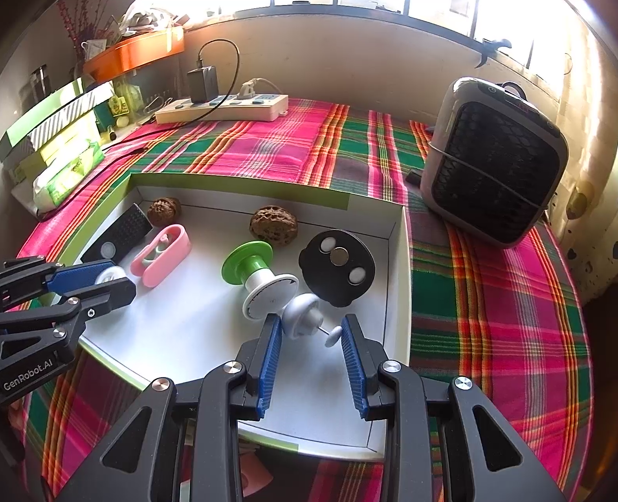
Question: What's the camera's distance to pixel (486, 198)? No need to be exact.
Answer: 0.15 metres

Question: Give me the depth of pixel (395, 76). No need to be exact.
Answer: 0.37 metres

Question: Tell me the distance between the camera and pixel (402, 208). No need to be exact.
Answer: 0.15 metres

Question: Please tell me the depth of pixel (182, 395) as seen from the camera. No need to be exact.
Answer: 0.06 metres

Question: Can you tell how far pixel (418, 244) is from the camera? No need to be exact.
Answer: 0.18 metres

Question: How far away does pixel (142, 327) sit from the point where this was shot? No need to be exact.
Answer: 0.12 metres

